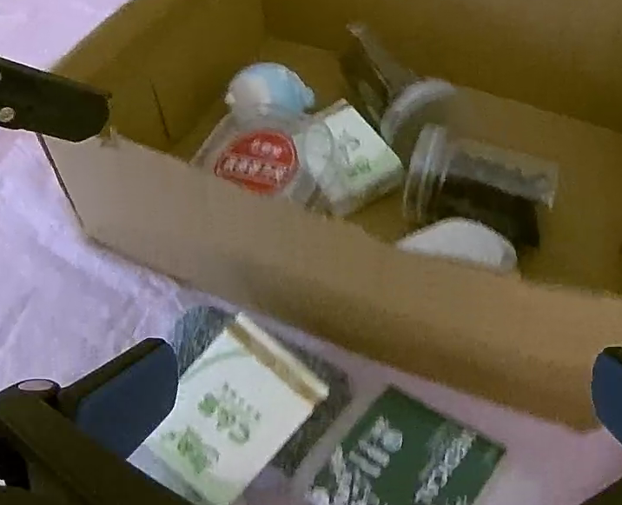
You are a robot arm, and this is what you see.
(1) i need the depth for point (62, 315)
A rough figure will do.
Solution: about 33 centimetres
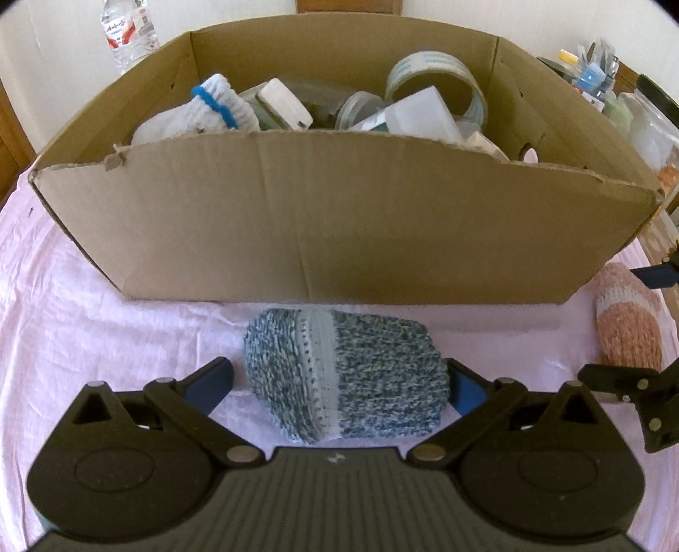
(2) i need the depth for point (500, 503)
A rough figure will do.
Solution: about 4 centimetres
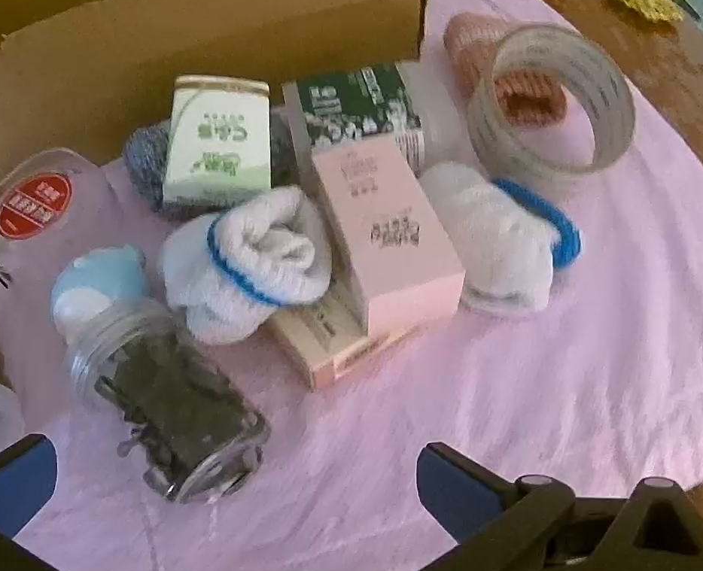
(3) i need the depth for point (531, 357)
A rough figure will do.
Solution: about 24 centimetres
